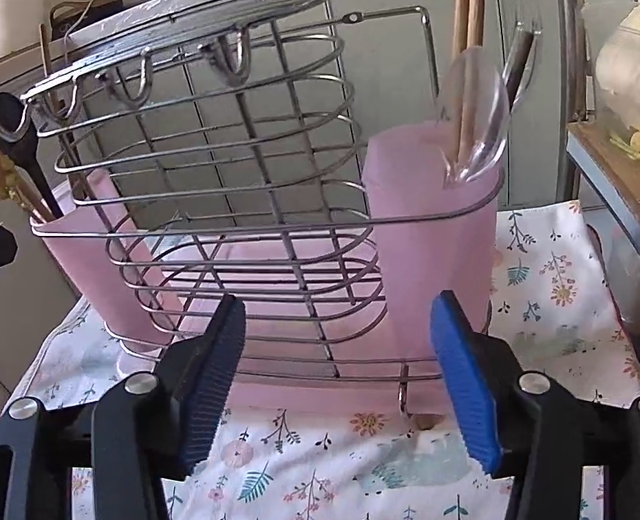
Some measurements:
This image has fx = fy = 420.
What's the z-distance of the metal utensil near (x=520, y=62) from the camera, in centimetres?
12.4 cm or so.
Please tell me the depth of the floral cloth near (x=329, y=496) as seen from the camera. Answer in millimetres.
Maybe 224 mm.
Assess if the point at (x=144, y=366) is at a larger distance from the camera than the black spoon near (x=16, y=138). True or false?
true
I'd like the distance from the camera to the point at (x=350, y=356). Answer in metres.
0.254 m or so.
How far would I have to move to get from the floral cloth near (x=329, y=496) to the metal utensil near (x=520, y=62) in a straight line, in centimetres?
roughly 24.0 cm
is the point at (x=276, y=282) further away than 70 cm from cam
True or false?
false
